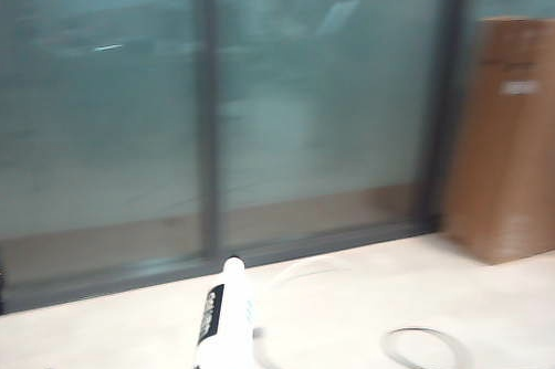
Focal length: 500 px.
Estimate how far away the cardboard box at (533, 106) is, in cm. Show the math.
Actual size: about 96.8 cm
Edge pixels: (501, 261), (552, 20)
Size in pixels = sqrt((552 - 501)^2 + (261 - 20)^2) = 246 px
Distance = focal length * actual size / size in pixels = 500 * 96.8 / 246 = 196.7 cm
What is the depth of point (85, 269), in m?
1.84
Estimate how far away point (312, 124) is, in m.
1.99
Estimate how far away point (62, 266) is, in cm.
180.3
